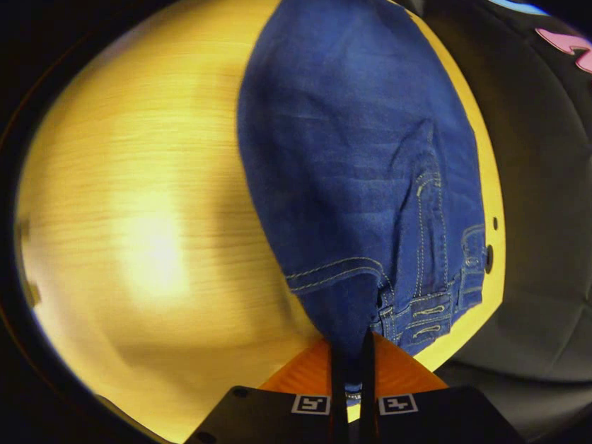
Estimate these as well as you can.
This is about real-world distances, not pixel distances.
<question>How far are pixel <204, 318> and pixel <162, 205> from each other? Round it.</question>
<answer>0.08 m</answer>
<question>If I'm looking through this camera, how far away is pixel <197, 141>? Round it.</question>
<answer>0.12 m</answer>
<question>How far away does pixel <390, 253> sit from the point where this was shot? Round it.</question>
<answer>0.16 m</answer>
